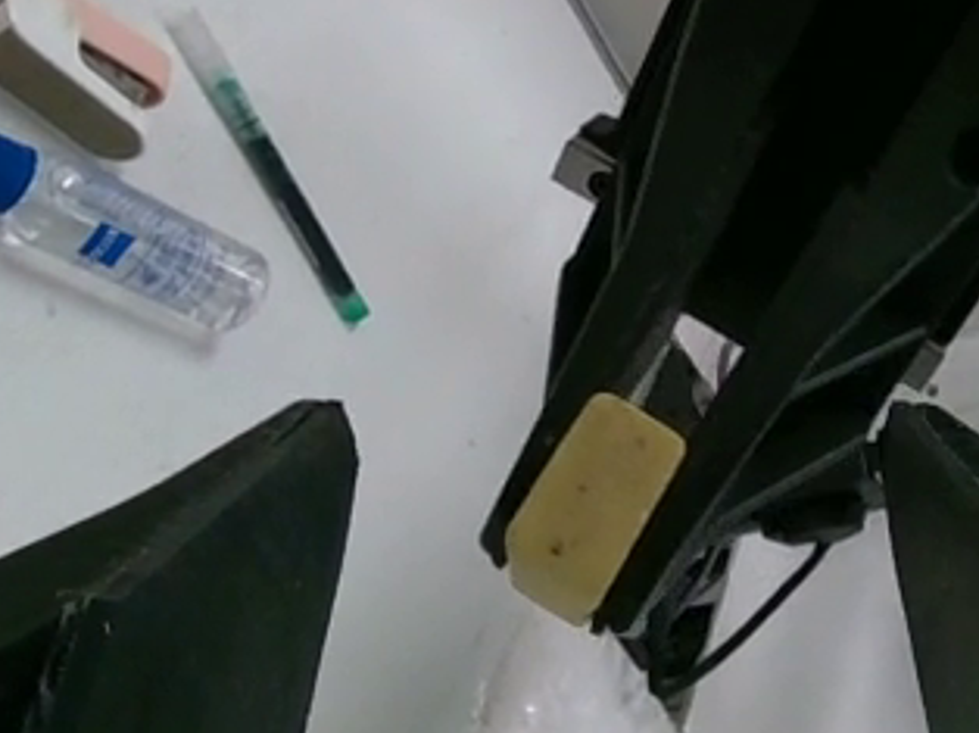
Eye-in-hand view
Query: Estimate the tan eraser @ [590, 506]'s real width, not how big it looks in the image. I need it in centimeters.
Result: 1.5 cm.
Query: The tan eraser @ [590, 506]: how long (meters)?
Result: 0.028 m.
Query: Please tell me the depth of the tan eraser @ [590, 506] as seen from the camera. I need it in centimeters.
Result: 15.4 cm.
